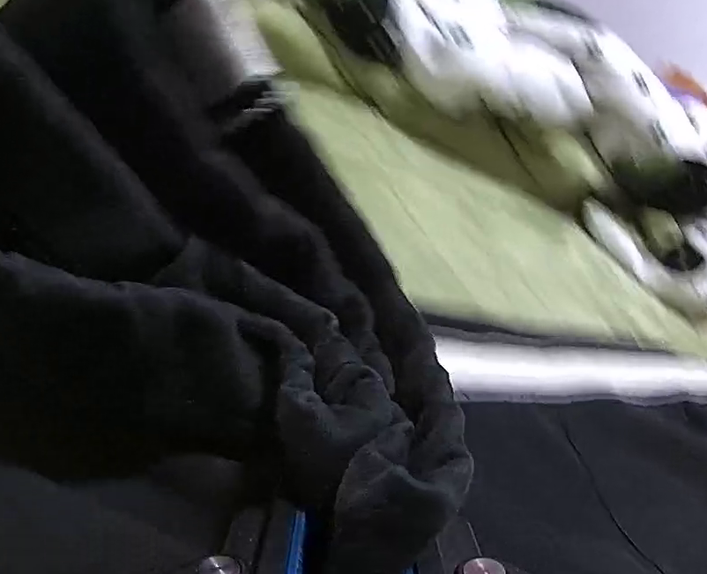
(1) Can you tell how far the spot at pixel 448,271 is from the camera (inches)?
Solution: Close to 18.4 in.
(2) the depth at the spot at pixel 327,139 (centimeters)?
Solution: About 57.7 cm.
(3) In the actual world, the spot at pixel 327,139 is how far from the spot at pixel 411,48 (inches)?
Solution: Best guess: 8.8 in.
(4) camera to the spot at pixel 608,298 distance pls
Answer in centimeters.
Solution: The camera is 61.7 cm from the spot at pixel 608,298.
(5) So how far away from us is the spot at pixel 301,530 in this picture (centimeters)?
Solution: Roughly 8.1 cm from the viewpoint.
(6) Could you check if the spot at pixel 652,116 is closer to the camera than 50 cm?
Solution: No.
